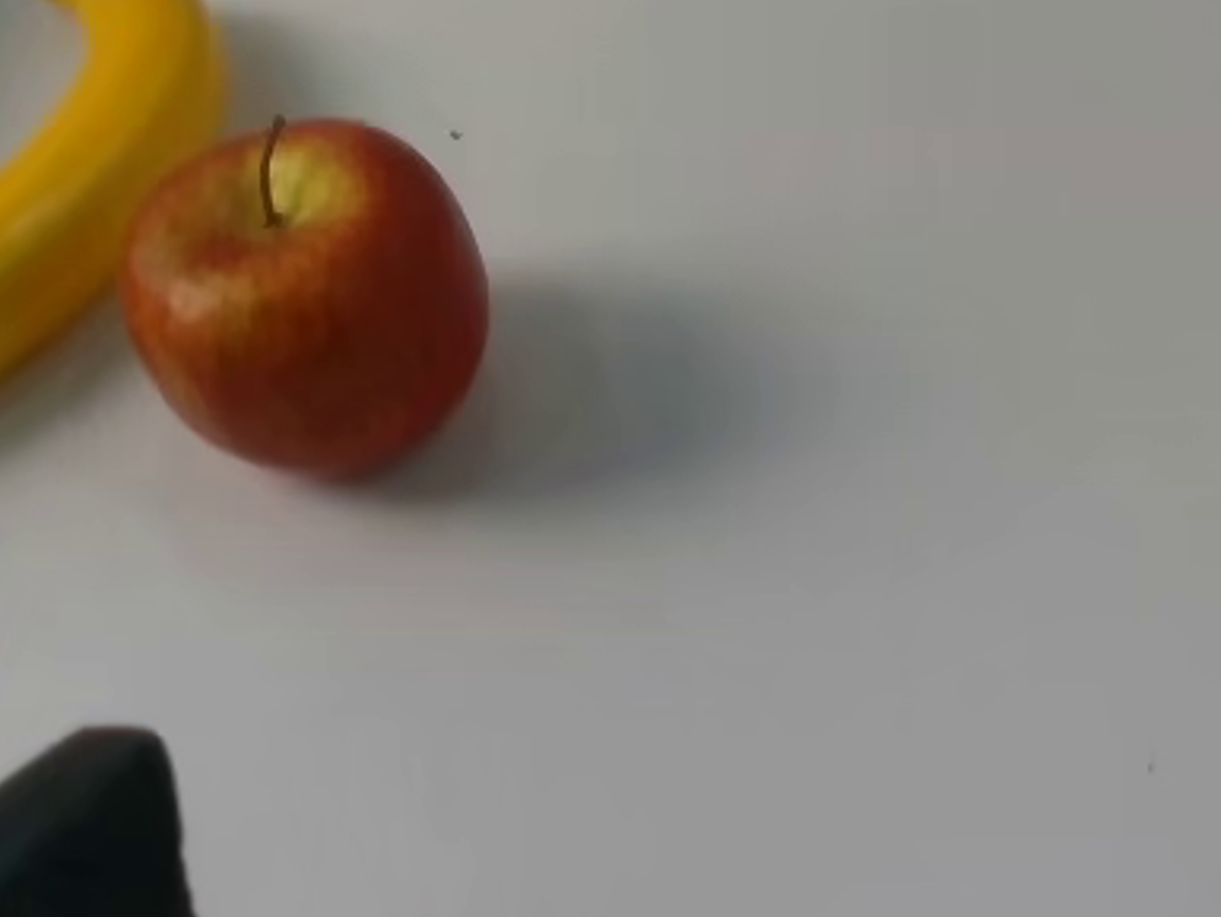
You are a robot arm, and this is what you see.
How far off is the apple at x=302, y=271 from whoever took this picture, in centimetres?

41.8 cm or so.

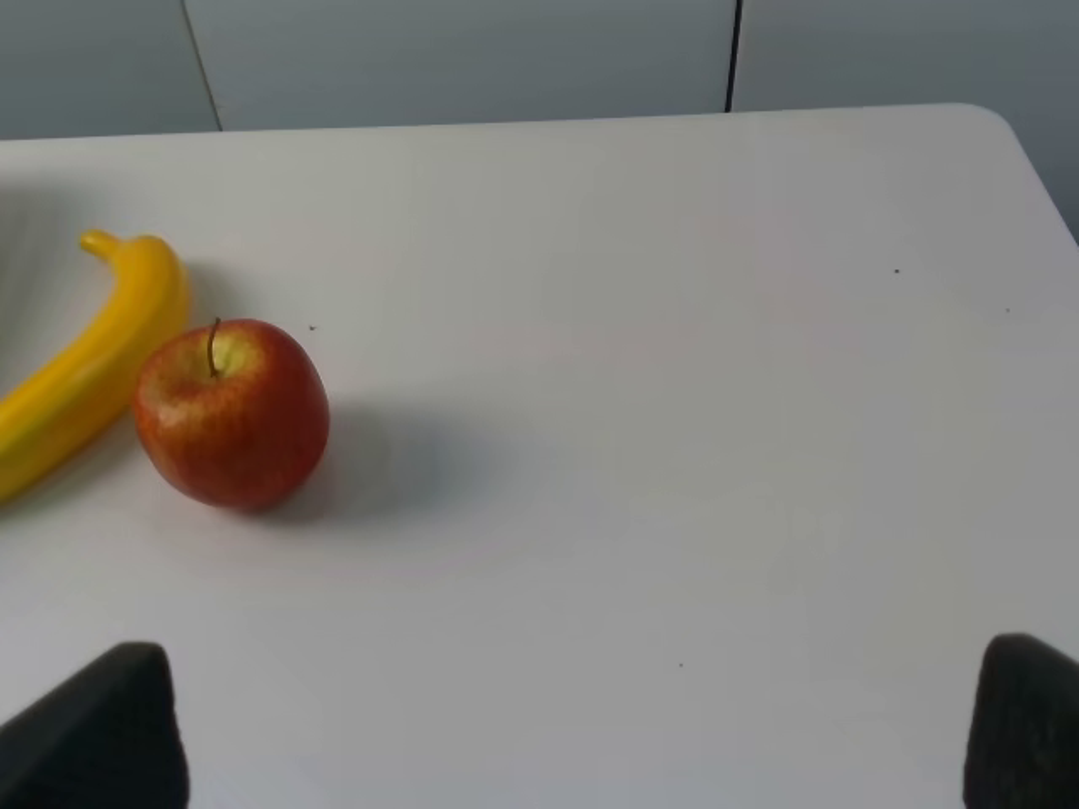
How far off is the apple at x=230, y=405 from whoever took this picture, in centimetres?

41.7 cm or so.

